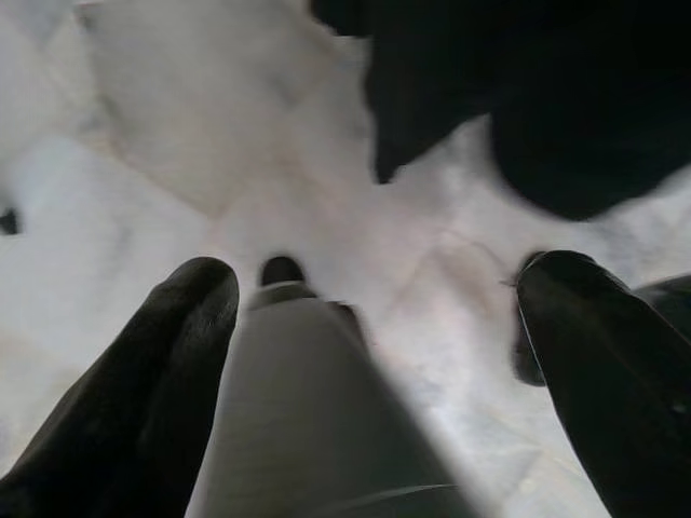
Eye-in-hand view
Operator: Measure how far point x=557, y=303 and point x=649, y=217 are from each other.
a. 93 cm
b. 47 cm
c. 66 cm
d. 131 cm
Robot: c
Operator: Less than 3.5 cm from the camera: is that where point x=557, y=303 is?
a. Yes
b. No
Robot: b
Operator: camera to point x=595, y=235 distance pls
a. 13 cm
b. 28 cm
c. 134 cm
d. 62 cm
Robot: d
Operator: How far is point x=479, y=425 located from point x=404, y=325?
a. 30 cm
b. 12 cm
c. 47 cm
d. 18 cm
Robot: d
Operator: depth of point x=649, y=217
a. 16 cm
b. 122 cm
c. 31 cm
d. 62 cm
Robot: d
